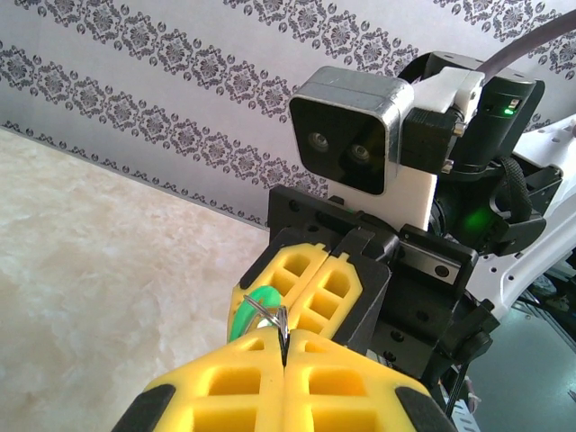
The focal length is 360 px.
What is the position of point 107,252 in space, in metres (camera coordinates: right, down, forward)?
(-0.216, 0.041, 0.436)

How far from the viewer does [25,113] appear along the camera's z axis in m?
0.631

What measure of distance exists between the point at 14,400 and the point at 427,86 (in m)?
0.349

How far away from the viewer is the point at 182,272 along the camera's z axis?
1.514ft

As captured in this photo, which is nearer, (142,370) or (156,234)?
(142,370)

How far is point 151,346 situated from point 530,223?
34.6cm

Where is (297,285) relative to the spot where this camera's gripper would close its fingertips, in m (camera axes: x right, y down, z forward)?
(0.005, -0.008, 0.048)

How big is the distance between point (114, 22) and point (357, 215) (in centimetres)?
58.5

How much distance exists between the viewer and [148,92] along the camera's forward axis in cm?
61.3

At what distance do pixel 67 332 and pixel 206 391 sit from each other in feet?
1.087

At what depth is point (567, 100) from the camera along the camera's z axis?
2.037 ft

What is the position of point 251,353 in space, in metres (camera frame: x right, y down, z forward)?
(-0.007, 0.029, 0.077)

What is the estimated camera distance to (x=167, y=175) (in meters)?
0.687

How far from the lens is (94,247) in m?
0.433

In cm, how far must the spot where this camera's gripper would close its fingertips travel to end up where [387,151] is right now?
7.6

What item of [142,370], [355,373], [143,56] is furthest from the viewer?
[143,56]

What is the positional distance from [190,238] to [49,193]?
19.9 centimetres

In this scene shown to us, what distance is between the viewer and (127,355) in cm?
33.6

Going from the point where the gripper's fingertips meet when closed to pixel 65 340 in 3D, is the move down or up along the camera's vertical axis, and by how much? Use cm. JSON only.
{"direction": "down", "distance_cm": 7.8}

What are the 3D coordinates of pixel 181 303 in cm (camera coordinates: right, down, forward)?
(-11.9, 10.0, 41.7)

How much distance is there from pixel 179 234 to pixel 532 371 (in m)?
0.647

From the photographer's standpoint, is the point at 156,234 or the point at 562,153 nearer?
the point at 562,153

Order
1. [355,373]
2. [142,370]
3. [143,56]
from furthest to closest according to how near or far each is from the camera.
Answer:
[143,56] → [142,370] → [355,373]

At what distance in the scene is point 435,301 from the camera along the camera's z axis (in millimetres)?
161

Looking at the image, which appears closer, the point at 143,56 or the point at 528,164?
the point at 528,164

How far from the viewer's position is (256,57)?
58.5 cm

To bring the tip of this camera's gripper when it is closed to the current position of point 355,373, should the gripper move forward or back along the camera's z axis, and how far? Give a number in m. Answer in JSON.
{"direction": "back", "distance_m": 0.023}
